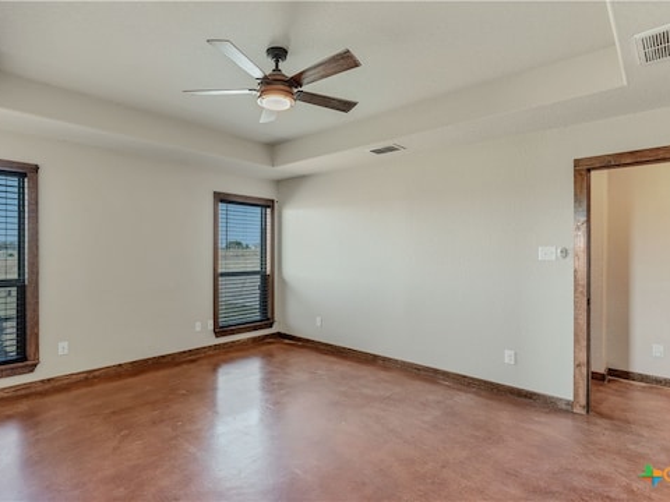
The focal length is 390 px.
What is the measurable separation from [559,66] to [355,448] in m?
3.09

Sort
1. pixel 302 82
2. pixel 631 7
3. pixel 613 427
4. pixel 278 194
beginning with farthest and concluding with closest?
1. pixel 278 194
2. pixel 613 427
3. pixel 302 82
4. pixel 631 7

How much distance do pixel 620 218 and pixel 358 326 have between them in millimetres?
3132

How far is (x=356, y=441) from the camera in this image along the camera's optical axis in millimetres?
2807

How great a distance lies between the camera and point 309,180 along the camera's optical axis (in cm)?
565

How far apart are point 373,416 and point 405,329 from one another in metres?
1.55

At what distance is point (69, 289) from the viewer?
3.80 metres

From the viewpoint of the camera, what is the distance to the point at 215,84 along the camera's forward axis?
3.16 metres

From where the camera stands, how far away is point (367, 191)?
5.03 meters

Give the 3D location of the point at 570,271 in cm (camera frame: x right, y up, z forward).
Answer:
(200, -17, 357)

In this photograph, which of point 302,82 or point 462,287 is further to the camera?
point 462,287

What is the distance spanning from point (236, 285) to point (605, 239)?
176 inches

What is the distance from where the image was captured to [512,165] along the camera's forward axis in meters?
3.89

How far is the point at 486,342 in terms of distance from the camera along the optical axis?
405cm

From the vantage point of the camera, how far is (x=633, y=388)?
413 cm

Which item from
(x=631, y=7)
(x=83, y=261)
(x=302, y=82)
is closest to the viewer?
(x=631, y=7)

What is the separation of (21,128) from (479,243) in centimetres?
445

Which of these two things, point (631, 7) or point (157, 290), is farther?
point (157, 290)

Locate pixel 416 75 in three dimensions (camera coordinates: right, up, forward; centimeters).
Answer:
(63, 138, 317)

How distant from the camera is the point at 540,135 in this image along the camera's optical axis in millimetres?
3724

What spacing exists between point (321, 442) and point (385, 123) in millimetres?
2938

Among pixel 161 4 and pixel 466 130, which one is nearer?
pixel 161 4

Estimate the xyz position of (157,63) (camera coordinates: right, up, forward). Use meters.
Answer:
(-1.32, 1.38, 2.80)
